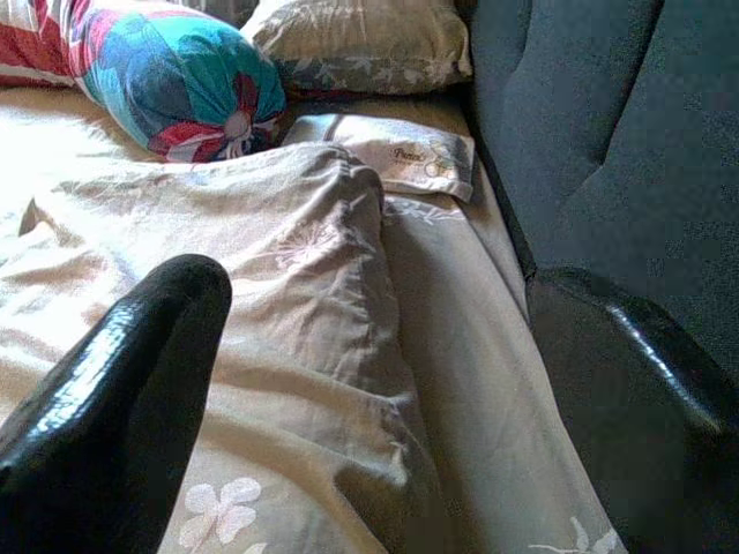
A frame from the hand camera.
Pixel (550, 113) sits 0.45 m from the camera.
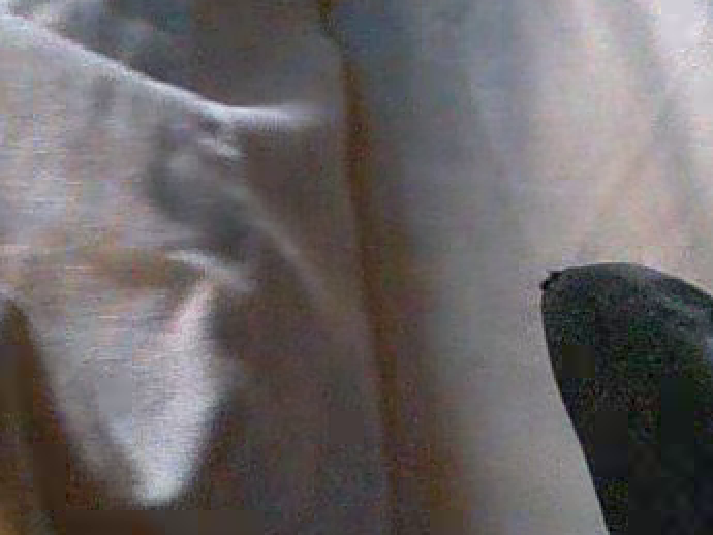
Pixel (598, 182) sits 0.26 m from the camera.
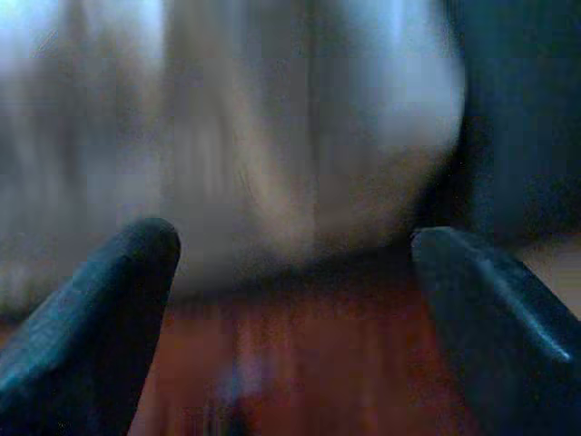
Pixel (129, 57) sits 0.20 m from the camera.
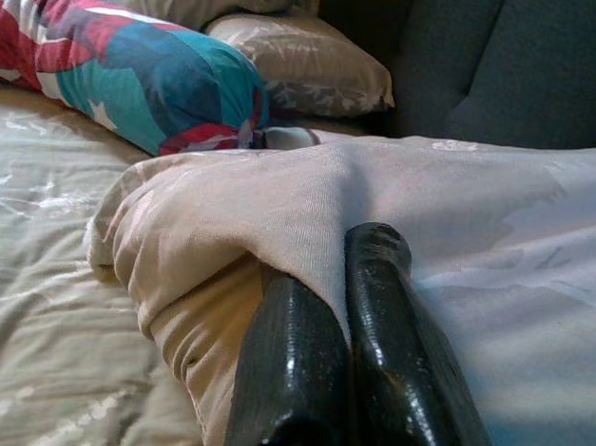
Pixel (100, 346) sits 0.36 m from the camera.
